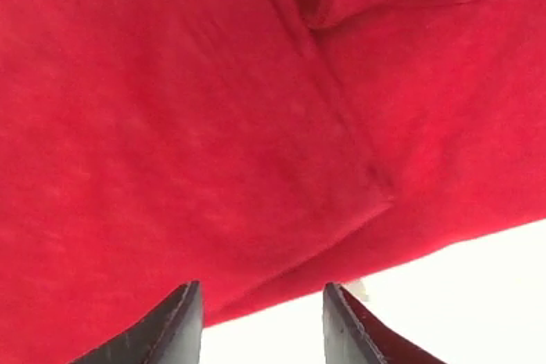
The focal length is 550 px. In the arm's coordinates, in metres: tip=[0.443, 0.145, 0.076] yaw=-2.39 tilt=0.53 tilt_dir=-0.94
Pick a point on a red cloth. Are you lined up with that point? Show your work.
Red cloth: pixel (118, 114)
Spot straight below the gripper: (251, 226)
Gap right in the picture ≈ -0.045 m
Gap up in the picture ≈ 0.042 m
Picture right, in the arm's axes = (cos(yaw), sin(yaw)) = (cos(-2.39), sin(-2.39)) = (-0.731, -0.683)
Picture up, in the arm's axes = (-sin(yaw), cos(yaw)) = (0.683, -0.731)
Move = gap right · picture right + gap up · picture up = -0.045 · (-0.731, -0.683) + 0.042 · (0.683, -0.731) = (0.062, 0.000) m
Goal = tip + move = (0.443, 0.145) + (0.062, 0.000) = (0.505, 0.145) m
Distance to move = √(0.062² + 0.000²) = 0.062 m
Lined up (within 0.02 m)? 0.062 ≥ 0.02, so no
